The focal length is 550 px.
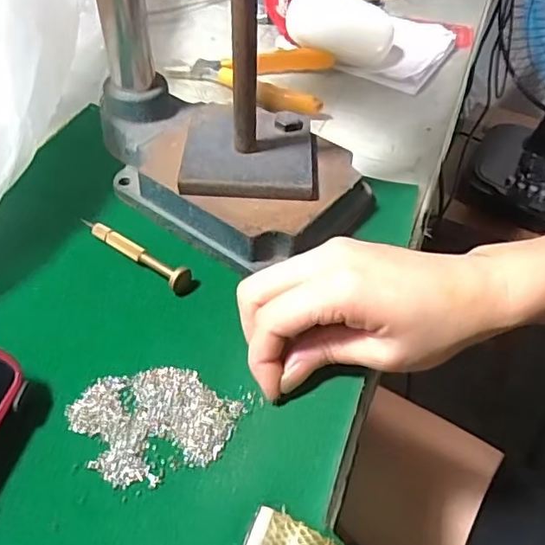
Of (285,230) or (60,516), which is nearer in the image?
(60,516)

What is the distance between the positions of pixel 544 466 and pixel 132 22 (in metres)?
1.06

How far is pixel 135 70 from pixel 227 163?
0.330ft

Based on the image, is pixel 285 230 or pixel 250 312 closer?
pixel 250 312

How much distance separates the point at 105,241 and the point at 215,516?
0.593ft

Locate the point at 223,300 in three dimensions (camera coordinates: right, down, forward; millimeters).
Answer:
(-29, 17, 320)

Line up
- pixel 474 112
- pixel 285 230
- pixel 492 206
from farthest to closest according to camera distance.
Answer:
pixel 474 112
pixel 492 206
pixel 285 230

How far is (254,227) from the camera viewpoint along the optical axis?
0.31 meters

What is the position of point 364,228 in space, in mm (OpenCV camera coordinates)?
(60, -28, 354)

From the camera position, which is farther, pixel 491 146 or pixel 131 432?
pixel 491 146

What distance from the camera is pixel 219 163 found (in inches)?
13.28

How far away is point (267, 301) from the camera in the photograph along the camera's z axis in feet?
0.87

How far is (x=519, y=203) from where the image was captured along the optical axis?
83.1cm

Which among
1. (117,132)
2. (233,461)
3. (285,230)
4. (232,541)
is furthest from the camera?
(117,132)

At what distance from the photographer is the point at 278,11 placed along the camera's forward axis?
0.53 m

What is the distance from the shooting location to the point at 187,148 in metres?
0.35

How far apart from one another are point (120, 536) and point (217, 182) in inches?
7.58

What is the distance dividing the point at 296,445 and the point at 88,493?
9.5cm

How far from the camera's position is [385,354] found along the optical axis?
25.5cm

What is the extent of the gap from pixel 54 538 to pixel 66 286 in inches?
5.52

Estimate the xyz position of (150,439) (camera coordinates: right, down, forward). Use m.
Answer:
(-0.058, 0.079, 0.259)

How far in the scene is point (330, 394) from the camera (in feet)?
0.90

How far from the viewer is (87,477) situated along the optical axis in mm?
246
